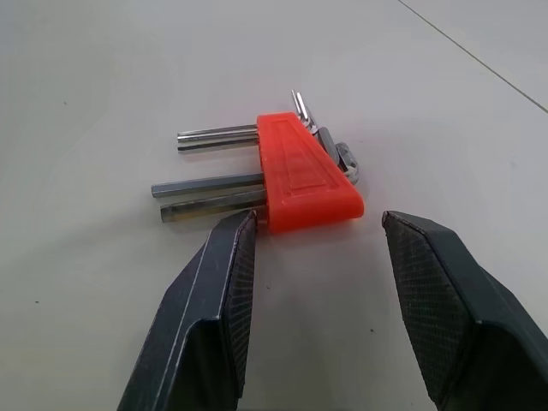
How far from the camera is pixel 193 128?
0.141 metres

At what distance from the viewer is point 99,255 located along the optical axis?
0.105 m

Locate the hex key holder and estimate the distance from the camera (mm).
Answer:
(304, 176), 110 mm

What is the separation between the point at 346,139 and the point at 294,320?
81mm

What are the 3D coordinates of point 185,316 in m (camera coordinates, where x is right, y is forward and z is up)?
(-0.015, 0.060, -0.020)

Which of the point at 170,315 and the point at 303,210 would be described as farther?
the point at 303,210

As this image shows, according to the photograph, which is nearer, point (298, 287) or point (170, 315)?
point (170, 315)

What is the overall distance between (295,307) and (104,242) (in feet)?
0.210

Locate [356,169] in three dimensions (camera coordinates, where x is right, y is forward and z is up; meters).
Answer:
(0.033, 0.128, 0.013)

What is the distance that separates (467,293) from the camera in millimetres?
60

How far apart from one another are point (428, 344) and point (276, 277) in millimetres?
47

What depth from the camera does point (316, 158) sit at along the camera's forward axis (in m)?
0.116

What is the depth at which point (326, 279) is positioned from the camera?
0.105 m

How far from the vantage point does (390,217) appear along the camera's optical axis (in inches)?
3.89

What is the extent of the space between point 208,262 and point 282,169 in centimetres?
5.1

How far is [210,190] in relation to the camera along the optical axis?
121mm

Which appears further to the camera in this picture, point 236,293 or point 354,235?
point 354,235

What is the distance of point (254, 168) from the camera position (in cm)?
13.1
